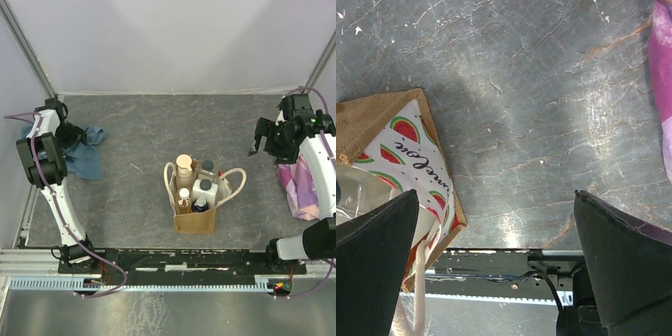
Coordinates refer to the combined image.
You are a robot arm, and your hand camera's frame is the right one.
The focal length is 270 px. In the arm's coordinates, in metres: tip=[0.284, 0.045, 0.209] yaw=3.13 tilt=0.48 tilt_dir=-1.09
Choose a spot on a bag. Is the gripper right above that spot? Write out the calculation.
Bag: at (379, 140)
Spot straight below the gripper: (536, 108)
Error right in the picture ≈ -0.146 m
Error up in the picture ≈ -0.017 m
Picture right, in the arm's axes = (cos(yaw), sin(yaw)) = (cos(3.13), sin(3.13)) = (-1.000, 0.012)
Picture up, in the arm's axes = (-sin(yaw), cos(yaw)) = (-0.012, -1.000)
Move = error right × picture right + error up × picture up = -0.146 × (-1.000, 0.012) + (-0.017) × (-0.012, -1.000) = (0.146, 0.015) m
Target = tip + move = (0.284, 0.045) + (0.146, 0.015) = (0.430, 0.060) m
Distance to move = √(0.146² + 0.015²) = 0.147 m
Lined up (within 0.02 m)? 0.147 ≥ 0.02, so no
